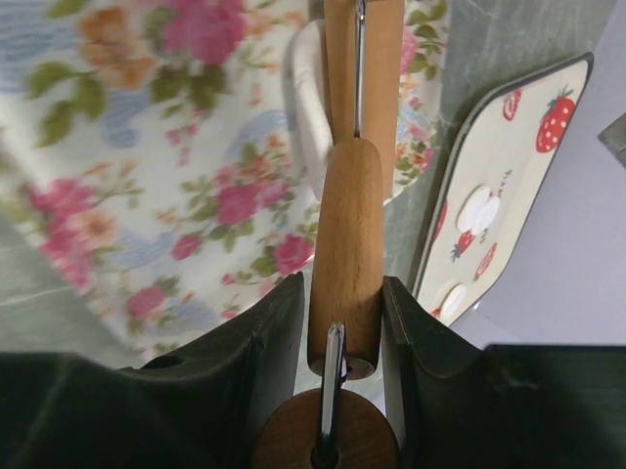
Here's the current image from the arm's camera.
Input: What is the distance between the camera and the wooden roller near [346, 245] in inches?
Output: 5.5in.
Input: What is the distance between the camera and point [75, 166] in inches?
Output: 6.0in.
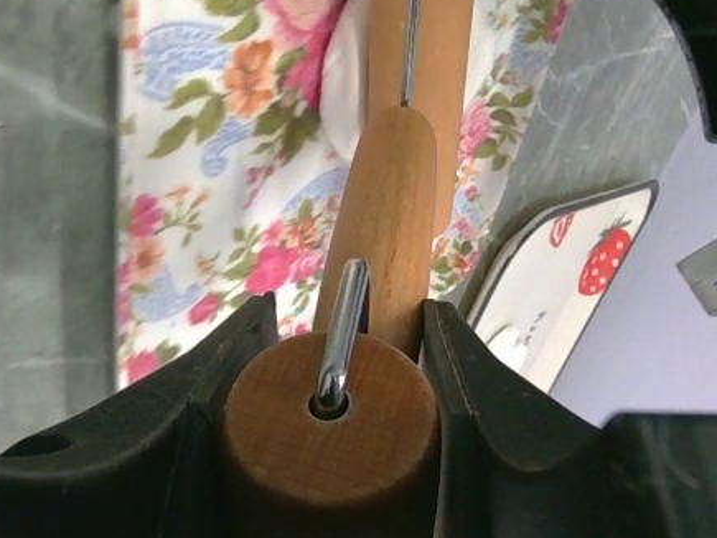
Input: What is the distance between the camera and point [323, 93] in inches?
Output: 9.3in.
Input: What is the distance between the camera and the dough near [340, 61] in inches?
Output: 8.9in.
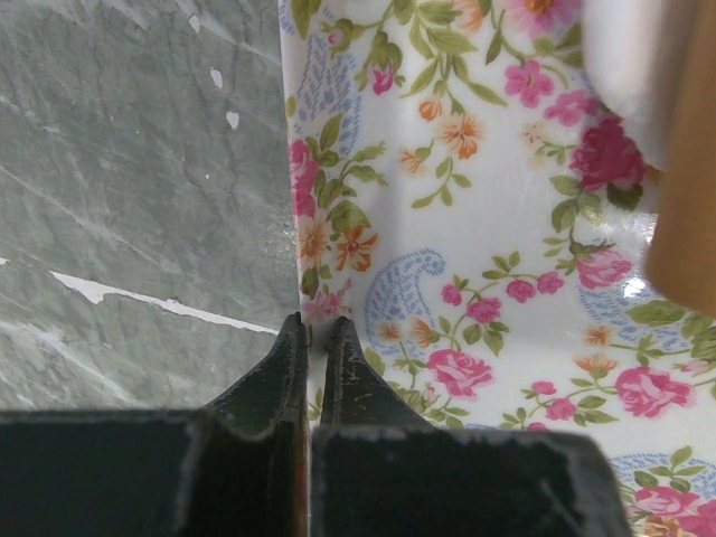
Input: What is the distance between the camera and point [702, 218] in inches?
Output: 3.4in.
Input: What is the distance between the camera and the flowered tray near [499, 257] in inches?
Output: 5.1in.
